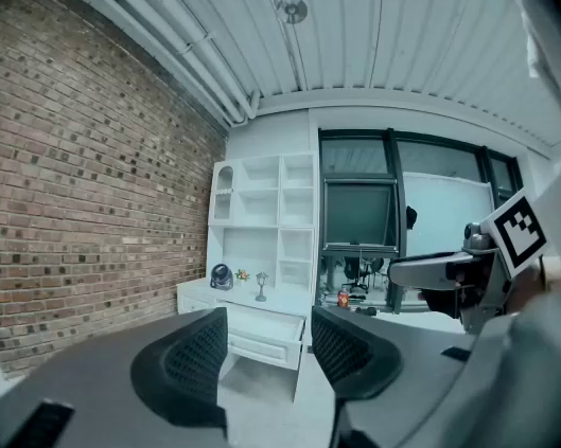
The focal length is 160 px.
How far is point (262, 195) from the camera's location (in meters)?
1.468

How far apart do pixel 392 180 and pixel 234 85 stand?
1852mm

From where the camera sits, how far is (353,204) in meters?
1.786

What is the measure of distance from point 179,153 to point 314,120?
1.443 metres

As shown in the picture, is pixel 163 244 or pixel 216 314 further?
pixel 163 244

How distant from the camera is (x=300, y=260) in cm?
120.4

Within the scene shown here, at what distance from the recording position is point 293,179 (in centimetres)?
151.3

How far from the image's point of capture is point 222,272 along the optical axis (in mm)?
1103

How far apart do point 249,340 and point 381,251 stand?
1548mm

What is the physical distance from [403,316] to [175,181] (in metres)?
2.565

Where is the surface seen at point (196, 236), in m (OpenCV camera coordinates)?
(-0.812, 0.122, 1.439)

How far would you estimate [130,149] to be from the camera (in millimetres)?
756

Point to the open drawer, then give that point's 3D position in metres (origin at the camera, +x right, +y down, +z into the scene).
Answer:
[268, 336], at (-0.043, 0.479, 0.598)

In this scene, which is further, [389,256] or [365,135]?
[365,135]

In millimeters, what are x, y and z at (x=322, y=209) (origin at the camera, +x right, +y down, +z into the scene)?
(465, -163, 1745)

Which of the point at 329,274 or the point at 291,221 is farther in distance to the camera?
the point at 329,274

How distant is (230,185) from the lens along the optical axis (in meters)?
1.500

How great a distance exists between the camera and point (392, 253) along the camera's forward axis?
1.526 meters
